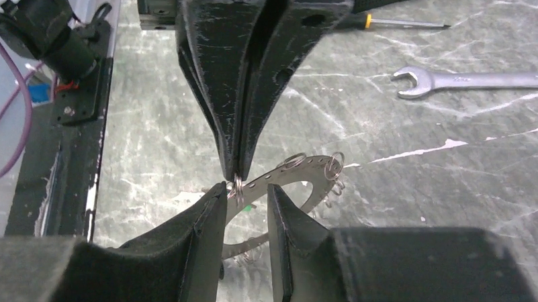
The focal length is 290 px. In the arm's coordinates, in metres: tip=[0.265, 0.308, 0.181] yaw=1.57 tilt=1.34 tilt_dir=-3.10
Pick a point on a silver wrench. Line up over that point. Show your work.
Silver wrench: at (465, 80)
Where the gripper would land: (282, 245)
Gap right in the image ≈ 0.217 m
Gap up in the image ≈ 0.174 m
Image right, in the arm's axes = (cos(yaw), sin(yaw)) = (cos(1.57), sin(1.57)) = (0.001, 1.000)
Image up, in the arm's axes = (-sin(yaw), cos(yaw)) = (-1.000, 0.001)
Move = gap right · image right + gap up · image up = 0.217 · (0.001, 1.000) + 0.174 · (-1.000, 0.001) = (-0.174, 0.217) m
Goal = tip + move = (0.265, 0.308) + (-0.174, 0.217) = (0.091, 0.525) m
Distance to move = √((-0.174)² + 0.217²) = 0.278 m
Lined up before moving (within 0.02 m)? 0.278 ≥ 0.02, so no
